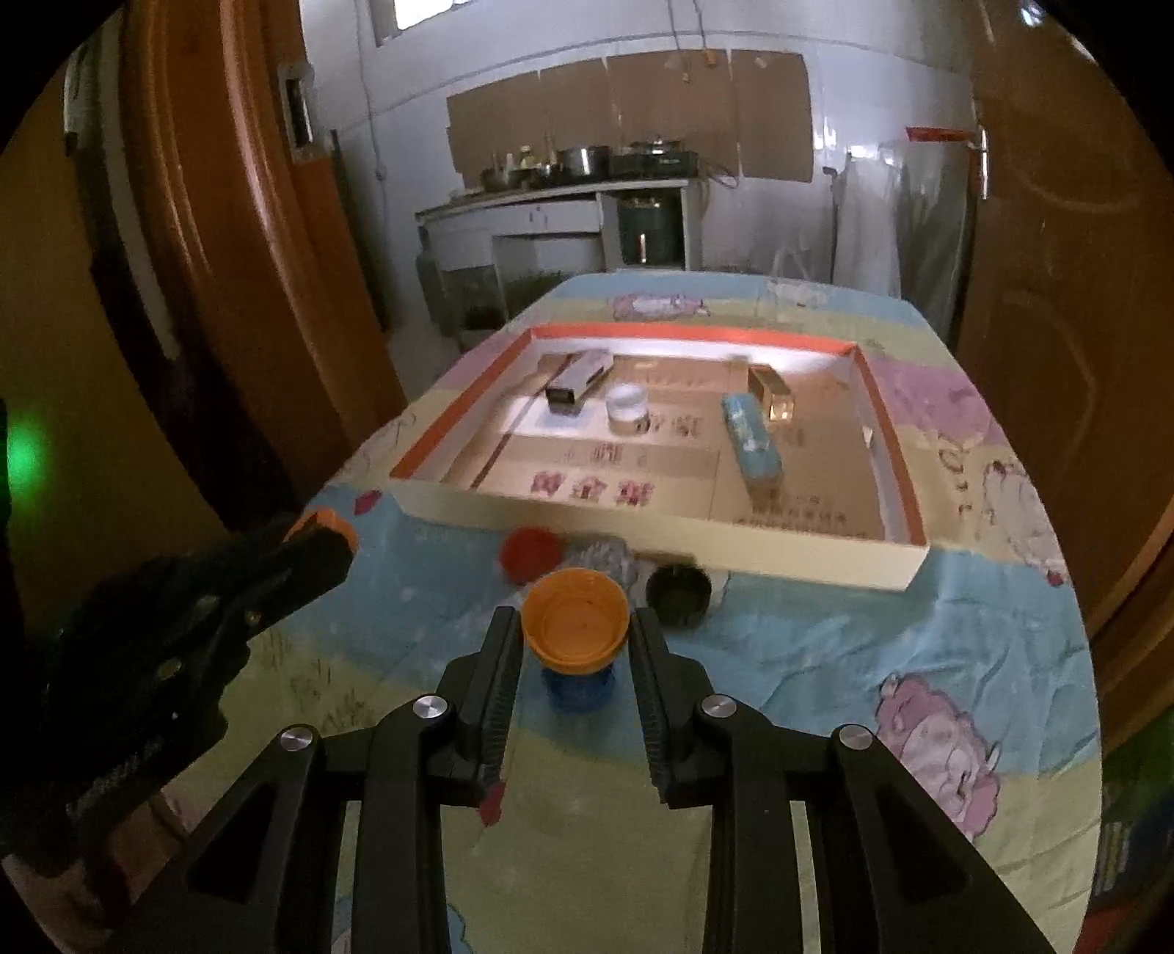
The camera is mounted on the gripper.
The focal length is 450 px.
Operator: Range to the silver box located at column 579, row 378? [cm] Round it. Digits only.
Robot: 35
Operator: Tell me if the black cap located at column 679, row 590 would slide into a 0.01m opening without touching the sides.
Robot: No
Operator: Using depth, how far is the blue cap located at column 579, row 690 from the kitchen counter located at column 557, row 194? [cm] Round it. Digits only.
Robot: 179
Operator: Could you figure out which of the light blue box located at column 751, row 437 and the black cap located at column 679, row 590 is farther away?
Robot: light blue box
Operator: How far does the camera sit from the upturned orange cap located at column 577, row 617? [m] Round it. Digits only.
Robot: 0.12
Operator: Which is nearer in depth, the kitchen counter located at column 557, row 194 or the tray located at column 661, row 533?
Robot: tray
